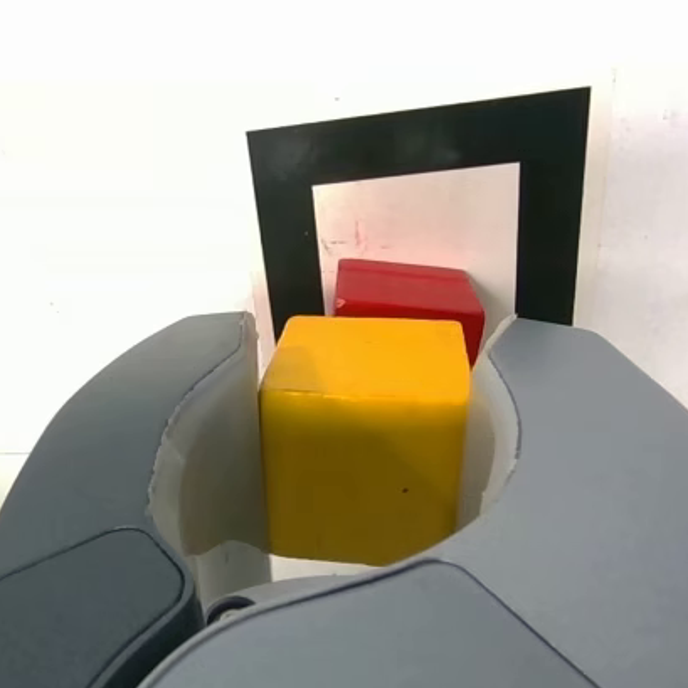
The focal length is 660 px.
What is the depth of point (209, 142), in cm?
20.0
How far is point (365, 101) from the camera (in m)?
0.19
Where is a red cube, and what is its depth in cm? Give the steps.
Pixel: (407, 288)
Opposite edges: (337, 270), (484, 323)
Span in pixels = √((484 - 337)² + (323 - 270)²) = 156 px
Actual span ≈ 4.7 cm
Distance from the camera = focal length · actual span / span in pixels = 660 · 4.7 / 156 = 19.9 cm
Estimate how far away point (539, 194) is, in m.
0.20
